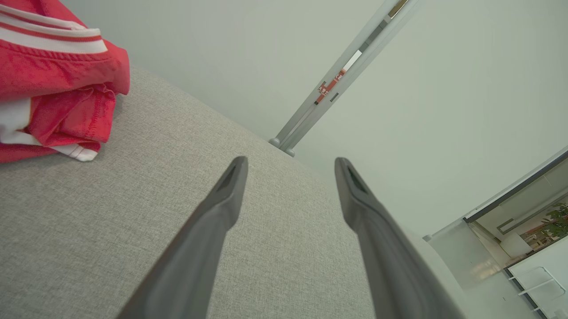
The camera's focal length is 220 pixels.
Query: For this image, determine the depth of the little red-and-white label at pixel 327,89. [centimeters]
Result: 71 cm
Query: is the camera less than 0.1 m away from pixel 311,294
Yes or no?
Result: no
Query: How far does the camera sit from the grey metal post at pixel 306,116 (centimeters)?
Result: 76 cm
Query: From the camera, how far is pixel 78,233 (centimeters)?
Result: 16 cm
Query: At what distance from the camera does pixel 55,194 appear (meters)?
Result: 0.17 m
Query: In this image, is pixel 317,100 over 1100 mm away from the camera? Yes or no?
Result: no
